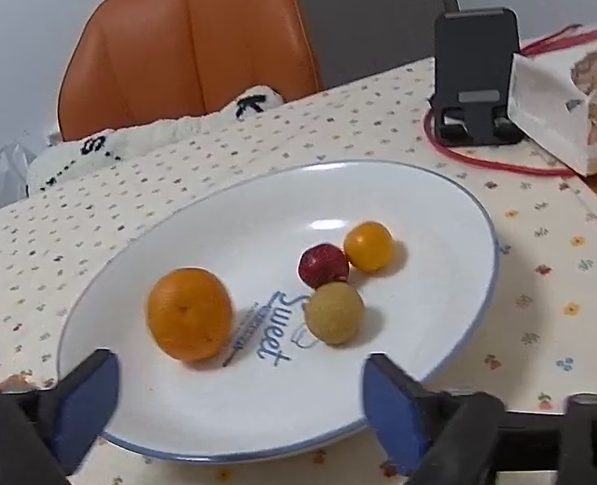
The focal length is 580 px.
Given the spot at (x=213, y=313) and the spot at (x=462, y=116), return the one farther from the camera.
Answer: The spot at (x=462, y=116)
What is the depth value of the spot at (x=586, y=68)?
Answer: 11.5 in
Verify: the spot at (x=12, y=218) has smaller depth from the camera than the spot at (x=7, y=120). Return a boolean.
Answer: True
Depth to the spot at (x=534, y=264), please.
Answer: 10.6 in
Estimate the camera's range to the spot at (x=168, y=335).
Answer: 10.0 in
